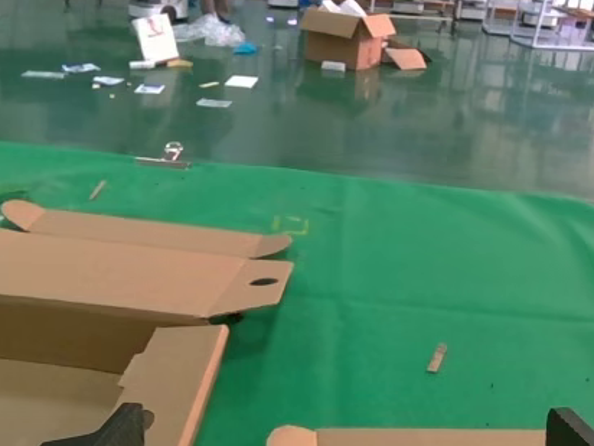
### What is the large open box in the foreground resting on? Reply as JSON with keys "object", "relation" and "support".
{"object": "open cardboard box", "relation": "on", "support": "green covering"}

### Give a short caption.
Open cardboard box on green covering

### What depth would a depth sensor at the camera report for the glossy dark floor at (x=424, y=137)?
3.01 m

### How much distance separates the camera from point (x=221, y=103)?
3.31 m

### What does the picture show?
An open cardboard box lies on a green-covered surface, with a shiny floor behind it scattered with papers and another open box.

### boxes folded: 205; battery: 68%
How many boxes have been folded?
205 boxes

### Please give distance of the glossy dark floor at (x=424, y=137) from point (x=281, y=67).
1.45 m

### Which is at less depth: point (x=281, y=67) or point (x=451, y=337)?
Point (x=451, y=337)

